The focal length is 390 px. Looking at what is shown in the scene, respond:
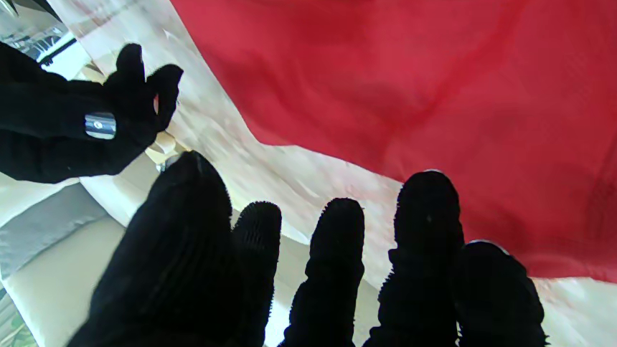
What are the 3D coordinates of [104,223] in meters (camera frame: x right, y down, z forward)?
(-0.390, 0.095, 0.707)

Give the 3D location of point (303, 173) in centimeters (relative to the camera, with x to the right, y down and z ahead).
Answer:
(-0.6, 0.1, 38.5)

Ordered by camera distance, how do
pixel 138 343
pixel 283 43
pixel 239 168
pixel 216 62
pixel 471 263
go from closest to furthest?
pixel 138 343 → pixel 471 263 → pixel 283 43 → pixel 216 62 → pixel 239 168

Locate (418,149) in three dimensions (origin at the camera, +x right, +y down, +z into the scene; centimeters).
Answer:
(5.8, -1.2, 21.8)

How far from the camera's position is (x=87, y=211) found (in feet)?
2.393

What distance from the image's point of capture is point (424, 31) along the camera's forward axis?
0.560ft

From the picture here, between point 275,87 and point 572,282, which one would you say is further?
point 275,87

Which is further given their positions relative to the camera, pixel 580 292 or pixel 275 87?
pixel 275 87

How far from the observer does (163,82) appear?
26.4 centimetres

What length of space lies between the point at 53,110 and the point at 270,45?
137 mm

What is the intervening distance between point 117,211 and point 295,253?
0.373 metres

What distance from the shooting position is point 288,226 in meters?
0.545

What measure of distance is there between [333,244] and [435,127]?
98 mm

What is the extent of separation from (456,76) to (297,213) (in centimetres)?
32.7

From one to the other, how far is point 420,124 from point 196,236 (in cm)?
16.6

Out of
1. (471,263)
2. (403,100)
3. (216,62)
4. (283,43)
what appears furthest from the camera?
(216,62)

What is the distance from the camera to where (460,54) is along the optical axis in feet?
0.551

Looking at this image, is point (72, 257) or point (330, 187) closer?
point (330, 187)

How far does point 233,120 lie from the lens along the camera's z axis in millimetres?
420

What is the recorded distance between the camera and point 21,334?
583 millimetres

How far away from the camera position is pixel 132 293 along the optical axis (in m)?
0.058

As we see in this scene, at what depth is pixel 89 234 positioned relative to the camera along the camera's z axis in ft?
2.264

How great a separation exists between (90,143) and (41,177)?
39mm
